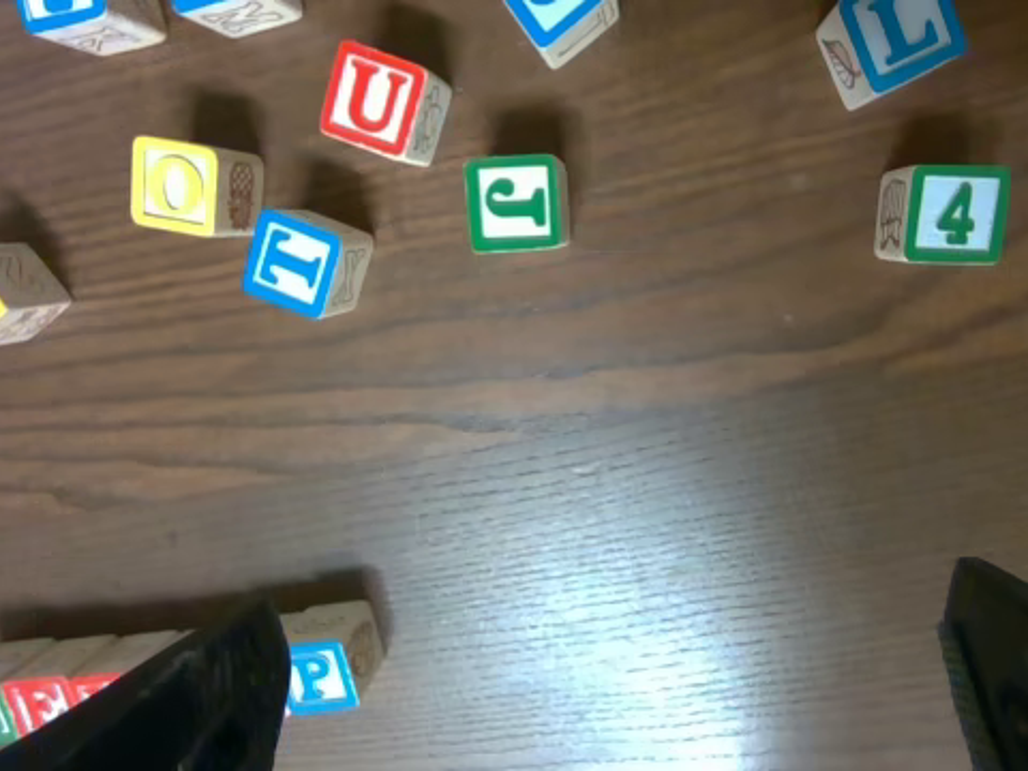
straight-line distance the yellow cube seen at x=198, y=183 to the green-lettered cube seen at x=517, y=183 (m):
0.109
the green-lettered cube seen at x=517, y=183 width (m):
0.033
